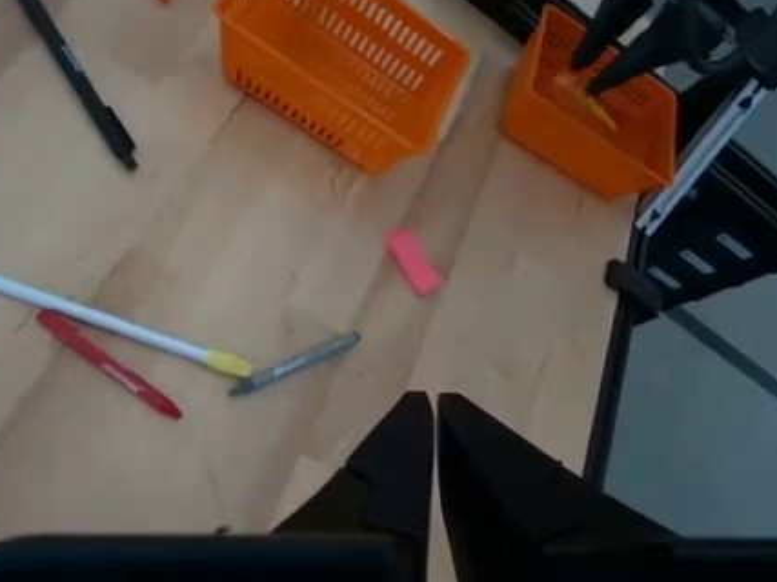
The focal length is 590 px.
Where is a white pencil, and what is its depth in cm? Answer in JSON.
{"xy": [73, 311], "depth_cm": 30.3}
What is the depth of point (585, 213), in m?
0.52
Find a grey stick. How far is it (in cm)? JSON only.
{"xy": [295, 361], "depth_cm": 35.2}
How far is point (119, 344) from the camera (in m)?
0.31
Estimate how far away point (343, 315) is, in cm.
37.9
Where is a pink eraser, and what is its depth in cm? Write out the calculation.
Location: (412, 262)
Opposite edges: (393, 230), (432, 293)
Size in the image = sqrt((432 - 393)^2 + (293 - 230)^2) = 74 px
Real size: about 5.2 cm
Depth = focal length * real size / size in the image = 590 * 5.2 / 74 = 41.5 cm
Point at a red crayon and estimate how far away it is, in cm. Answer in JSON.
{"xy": [104, 361], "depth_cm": 30.4}
